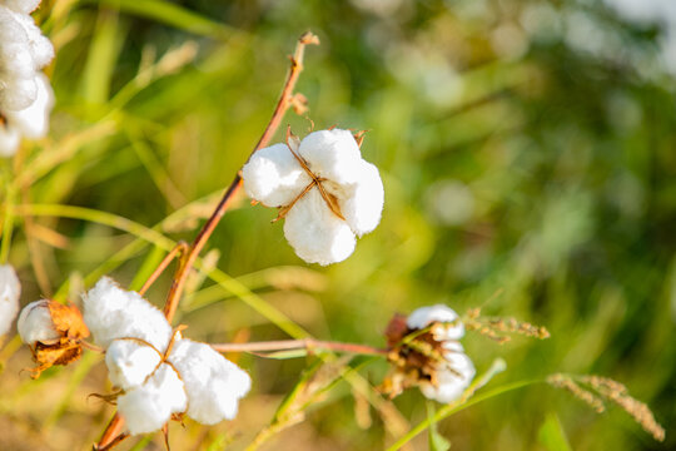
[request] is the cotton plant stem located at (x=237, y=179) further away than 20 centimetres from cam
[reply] Yes.
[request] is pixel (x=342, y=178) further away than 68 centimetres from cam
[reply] No.
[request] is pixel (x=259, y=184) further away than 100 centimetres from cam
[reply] No.
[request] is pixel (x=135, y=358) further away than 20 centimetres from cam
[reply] Yes.
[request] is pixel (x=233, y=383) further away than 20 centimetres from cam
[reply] Yes.
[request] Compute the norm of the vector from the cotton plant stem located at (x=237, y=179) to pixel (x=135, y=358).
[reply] 11.7 centimetres.
